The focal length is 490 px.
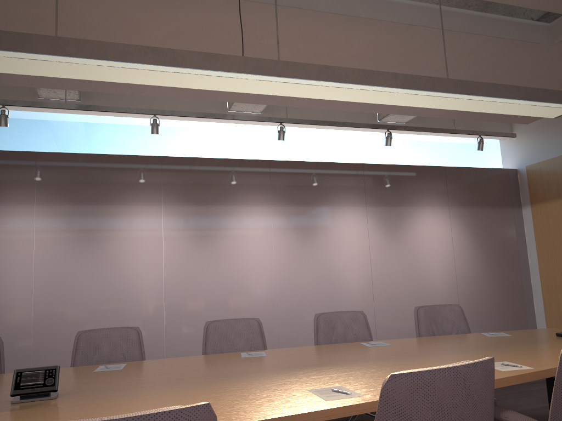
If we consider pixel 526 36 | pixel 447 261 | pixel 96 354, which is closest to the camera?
pixel 96 354

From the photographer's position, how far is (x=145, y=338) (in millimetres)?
6254

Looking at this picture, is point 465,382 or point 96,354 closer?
point 465,382

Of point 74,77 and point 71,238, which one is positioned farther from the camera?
point 71,238

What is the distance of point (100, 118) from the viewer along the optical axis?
22.4 feet

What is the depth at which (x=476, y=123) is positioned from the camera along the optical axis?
8.60 metres

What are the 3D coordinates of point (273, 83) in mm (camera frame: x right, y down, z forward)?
(-44, -751, 2878)

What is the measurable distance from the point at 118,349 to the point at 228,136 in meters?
4.32

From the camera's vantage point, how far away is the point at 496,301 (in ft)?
26.7

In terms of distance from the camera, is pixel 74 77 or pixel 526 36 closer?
pixel 74 77

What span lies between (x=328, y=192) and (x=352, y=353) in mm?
4427

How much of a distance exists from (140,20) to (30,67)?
1.11 m

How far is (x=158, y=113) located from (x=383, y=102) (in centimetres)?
303

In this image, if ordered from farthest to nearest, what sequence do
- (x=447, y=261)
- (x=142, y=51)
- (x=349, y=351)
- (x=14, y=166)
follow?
(x=447, y=261)
(x=14, y=166)
(x=349, y=351)
(x=142, y=51)

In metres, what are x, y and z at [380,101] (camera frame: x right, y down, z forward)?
(0.66, -0.73, 3.26)

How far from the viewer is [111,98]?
660 centimetres

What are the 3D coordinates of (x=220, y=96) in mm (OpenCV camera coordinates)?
(-597, -1136, 4832)

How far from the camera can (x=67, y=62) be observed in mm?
2485

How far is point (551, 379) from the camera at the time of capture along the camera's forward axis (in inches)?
145

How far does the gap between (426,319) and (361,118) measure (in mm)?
4228

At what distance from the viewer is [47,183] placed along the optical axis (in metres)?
6.17

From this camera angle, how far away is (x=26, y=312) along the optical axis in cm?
586

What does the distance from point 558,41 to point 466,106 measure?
4.45ft
